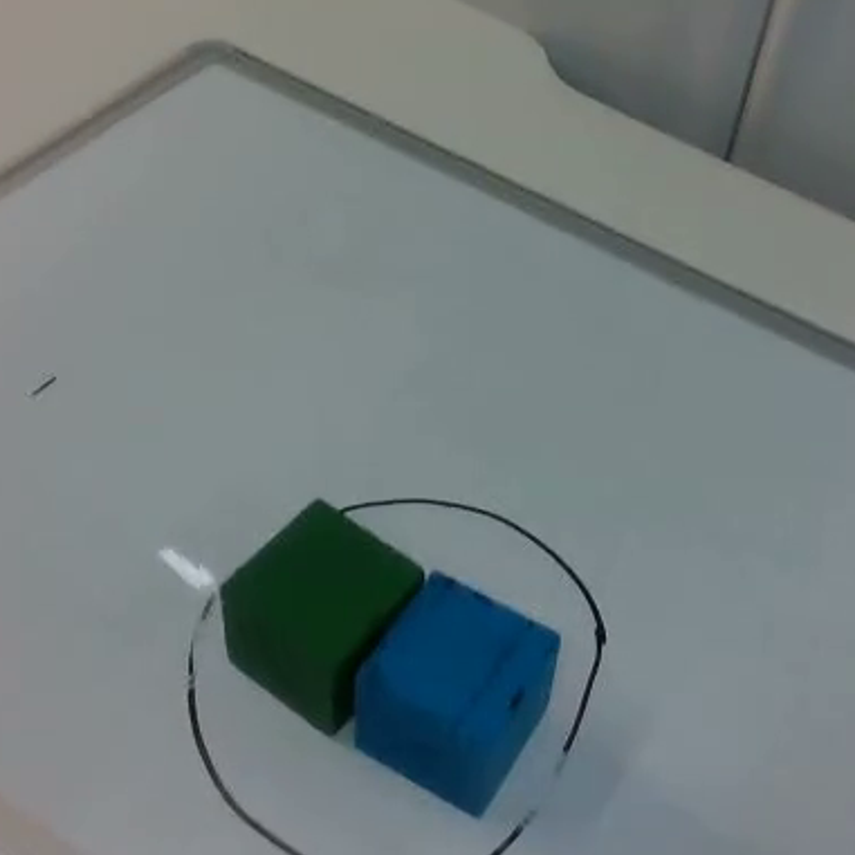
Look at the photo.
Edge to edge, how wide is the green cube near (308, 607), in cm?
5.1 centimeters

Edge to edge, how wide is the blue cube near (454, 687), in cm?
5.8 centimeters

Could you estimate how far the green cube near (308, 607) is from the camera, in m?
0.445 meters

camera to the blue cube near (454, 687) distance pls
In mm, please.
428 millimeters

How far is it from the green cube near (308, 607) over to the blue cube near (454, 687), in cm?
5.5 centimeters

